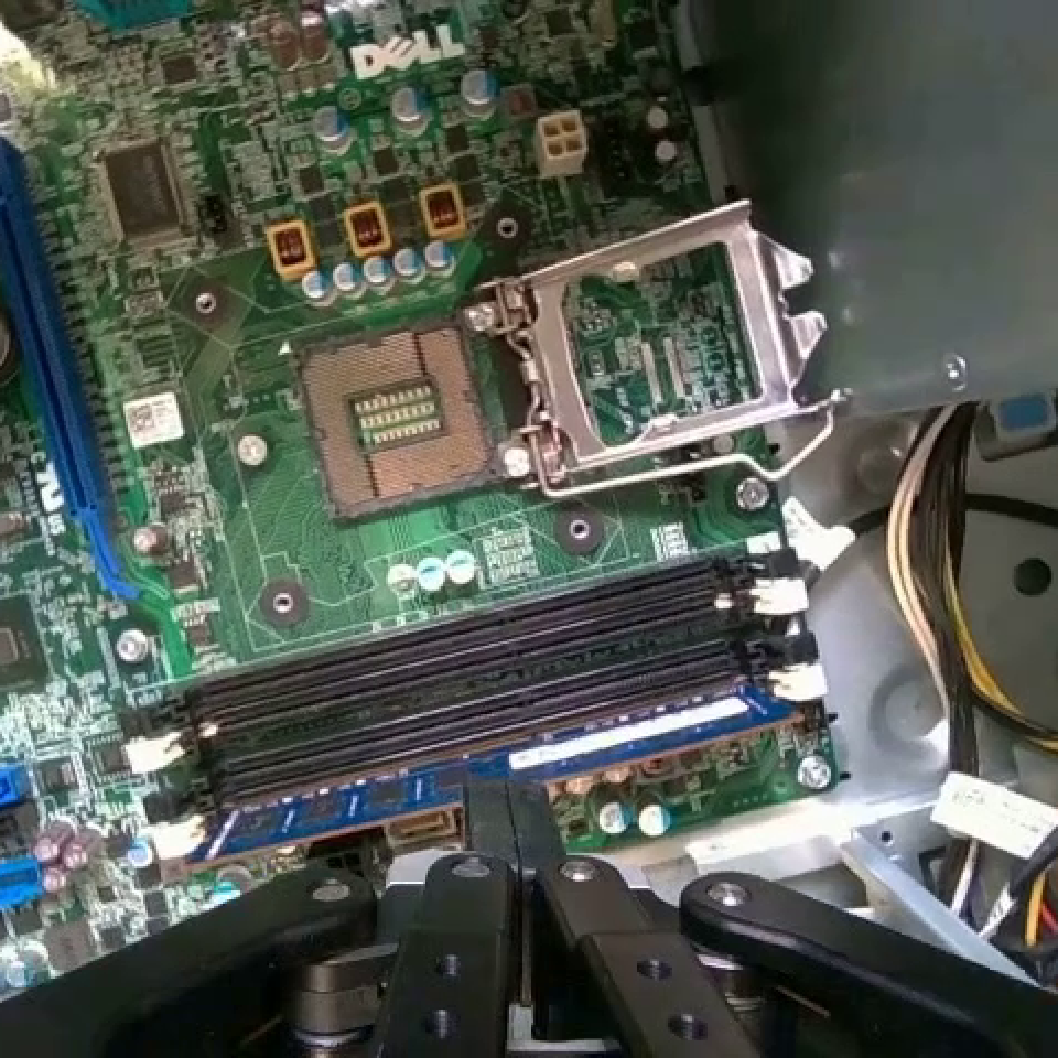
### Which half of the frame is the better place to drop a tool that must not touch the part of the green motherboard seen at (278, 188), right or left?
right

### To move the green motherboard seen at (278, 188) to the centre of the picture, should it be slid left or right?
right

